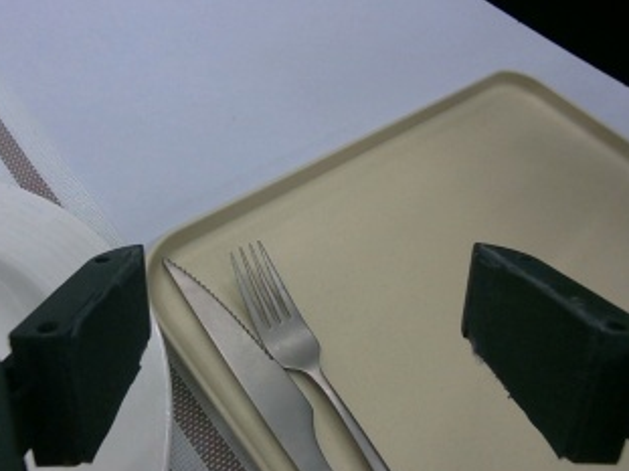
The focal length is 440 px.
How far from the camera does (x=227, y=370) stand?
0.622 ft

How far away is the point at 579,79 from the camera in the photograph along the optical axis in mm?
454

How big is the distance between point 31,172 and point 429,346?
0.230 meters

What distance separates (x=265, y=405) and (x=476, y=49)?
1.318 ft

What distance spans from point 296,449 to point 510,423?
10.6cm

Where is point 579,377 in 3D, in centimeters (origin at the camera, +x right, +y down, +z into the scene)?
(4.1, 2.2, 7.2)

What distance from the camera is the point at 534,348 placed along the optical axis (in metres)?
0.081

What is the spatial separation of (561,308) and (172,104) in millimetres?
268

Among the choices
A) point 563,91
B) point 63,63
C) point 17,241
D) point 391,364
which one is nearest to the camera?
point 17,241

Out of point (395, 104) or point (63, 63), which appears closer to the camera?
point (63, 63)

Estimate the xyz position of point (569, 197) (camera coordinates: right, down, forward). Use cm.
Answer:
(18.1, -2.7, 33.2)

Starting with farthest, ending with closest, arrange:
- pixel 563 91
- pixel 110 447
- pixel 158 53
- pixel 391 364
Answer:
1. pixel 563 91
2. pixel 158 53
3. pixel 391 364
4. pixel 110 447

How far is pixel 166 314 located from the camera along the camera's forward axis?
196mm

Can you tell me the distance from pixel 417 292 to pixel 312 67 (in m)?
0.204

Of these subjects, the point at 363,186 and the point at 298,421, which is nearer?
the point at 298,421

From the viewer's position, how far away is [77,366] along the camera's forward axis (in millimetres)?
63

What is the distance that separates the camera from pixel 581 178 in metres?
0.349

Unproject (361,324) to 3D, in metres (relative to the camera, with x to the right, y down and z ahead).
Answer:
(0.023, 0.045, 0.223)

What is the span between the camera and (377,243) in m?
0.256

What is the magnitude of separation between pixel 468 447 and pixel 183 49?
31.3 centimetres

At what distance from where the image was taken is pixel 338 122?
31.9 cm

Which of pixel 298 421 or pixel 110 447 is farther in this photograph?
pixel 298 421

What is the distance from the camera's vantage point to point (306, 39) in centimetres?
37.5
